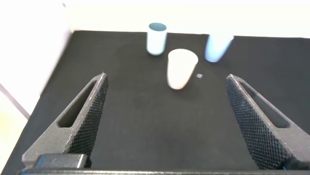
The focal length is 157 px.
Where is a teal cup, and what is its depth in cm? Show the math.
Location: (157, 38)
Opposite edges: (155, 55), (157, 22)
Span in the image = √((157 − 155)² + (55 − 22)²) = 33 px
Real span ≈ 11.6 cm
Depth = focal length × real span ÷ span in the image = 157 × 11.6 ÷ 33 = 55.2 cm
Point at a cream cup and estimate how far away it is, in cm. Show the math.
Location: (181, 69)
Opposite edges: (179, 89), (184, 48)
Span in the image = √((184 − 179)² + (89 − 48)²) = 41 px
Real span ≈ 11.6 cm
Depth = focal length × real span ÷ span in the image = 157 × 11.6 ÷ 41 = 44.4 cm
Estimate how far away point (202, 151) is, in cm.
35.5
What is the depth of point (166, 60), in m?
0.588
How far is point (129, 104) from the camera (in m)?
0.430
